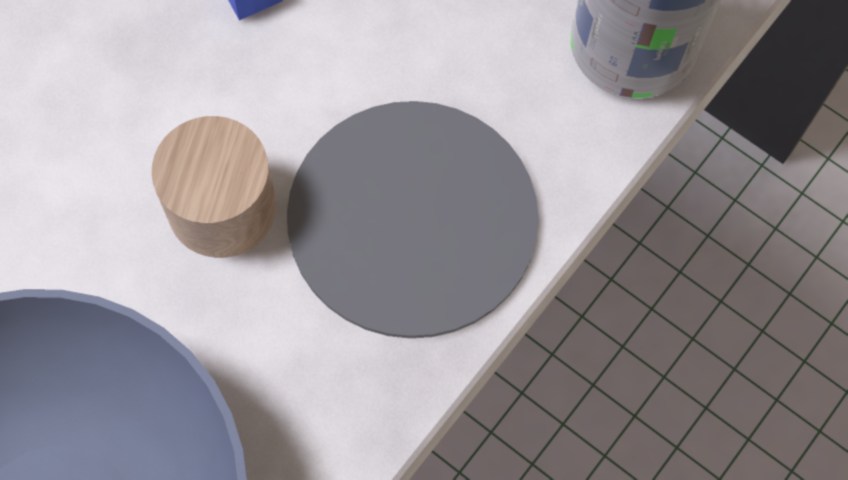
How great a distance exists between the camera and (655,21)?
1.710 feet

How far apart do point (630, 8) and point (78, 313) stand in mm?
228

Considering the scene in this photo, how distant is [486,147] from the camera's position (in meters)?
0.57

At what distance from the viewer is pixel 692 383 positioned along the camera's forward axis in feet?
4.69

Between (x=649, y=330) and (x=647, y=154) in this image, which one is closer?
(x=647, y=154)

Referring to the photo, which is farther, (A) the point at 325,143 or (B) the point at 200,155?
(A) the point at 325,143

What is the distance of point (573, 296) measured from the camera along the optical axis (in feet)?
4.79

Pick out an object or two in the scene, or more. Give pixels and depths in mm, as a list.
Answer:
- cylinder [215,186]: 528 mm

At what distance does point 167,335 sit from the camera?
0.49 metres

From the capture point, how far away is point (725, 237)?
1484 mm

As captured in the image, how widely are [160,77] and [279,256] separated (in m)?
0.09

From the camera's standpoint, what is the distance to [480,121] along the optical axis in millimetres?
577

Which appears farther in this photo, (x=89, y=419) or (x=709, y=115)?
(x=709, y=115)

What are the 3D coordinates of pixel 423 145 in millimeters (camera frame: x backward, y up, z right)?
(-573, 38, 0)

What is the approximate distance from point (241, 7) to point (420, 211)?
0.12 m

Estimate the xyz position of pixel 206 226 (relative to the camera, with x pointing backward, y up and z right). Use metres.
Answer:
(-0.527, 0.005, -0.081)

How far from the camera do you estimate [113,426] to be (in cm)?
52.8

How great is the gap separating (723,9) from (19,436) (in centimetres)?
33.4
